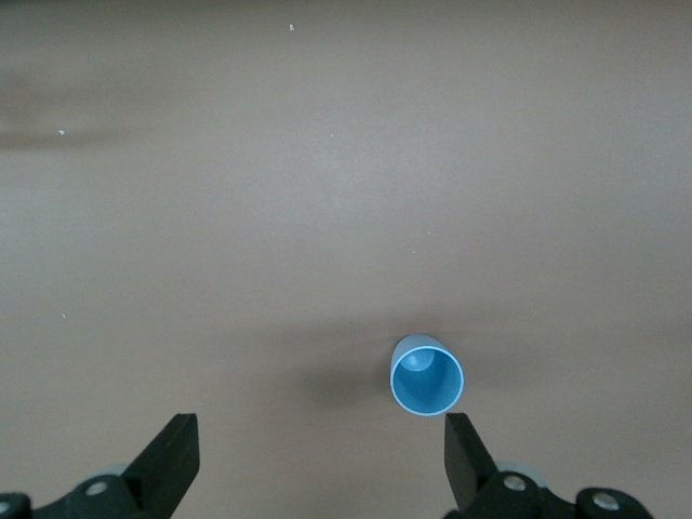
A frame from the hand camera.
measured depth of the blue cup ... 54.1cm
depth of the spot at 313,329 ... 55.3cm
the spot at 110,98 depth (from camera) ... 53.3cm
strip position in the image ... not in the image
